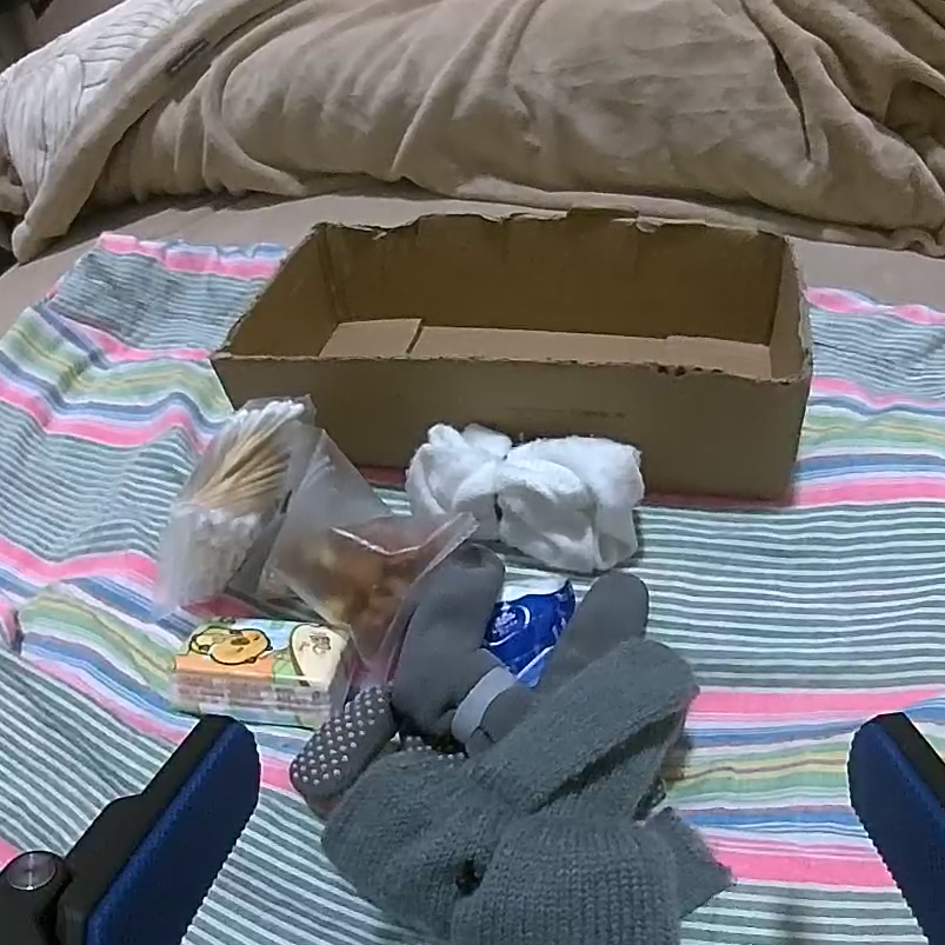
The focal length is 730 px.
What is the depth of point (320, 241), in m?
0.371
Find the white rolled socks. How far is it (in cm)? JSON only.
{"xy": [530, 486], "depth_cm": 26.3}
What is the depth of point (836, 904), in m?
0.161
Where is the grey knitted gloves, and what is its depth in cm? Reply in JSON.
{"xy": [553, 857], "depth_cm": 15.7}
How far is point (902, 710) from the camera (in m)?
0.226
